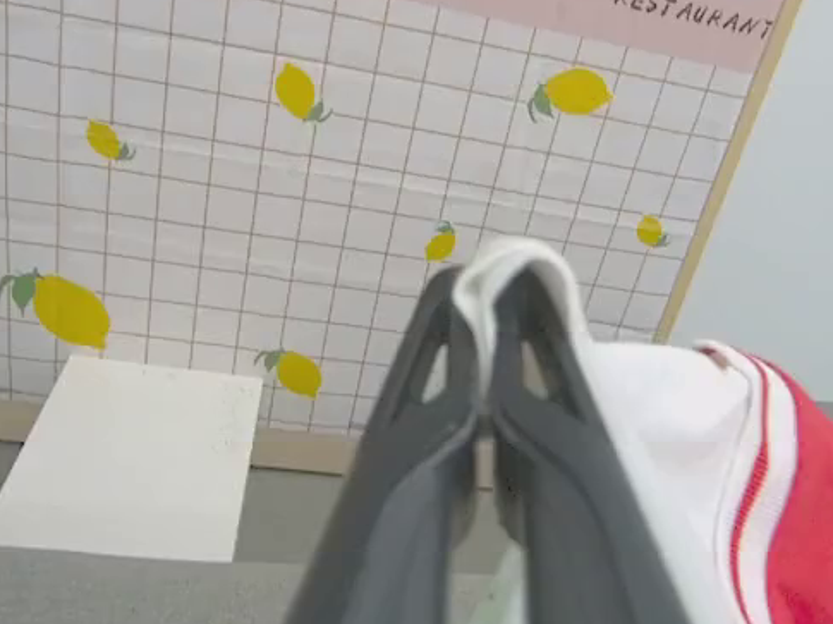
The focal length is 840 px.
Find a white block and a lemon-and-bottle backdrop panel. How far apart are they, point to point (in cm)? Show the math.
White block: at (127, 461), depth ≈ 84.0 cm
Lemon-and-bottle backdrop panel: at (42, 73), depth ≈ 80.2 cm
Gap across the image ≈ 39.2 cm
Depth gap = 84.0 − 80.2 = 3.8 cm
Straight-line distance = √(gap across the image² + depth gap²) = √(39.2² + 3.8²) = 39.4 cm
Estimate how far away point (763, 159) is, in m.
1.141
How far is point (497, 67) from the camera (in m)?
0.853
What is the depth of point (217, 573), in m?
0.496
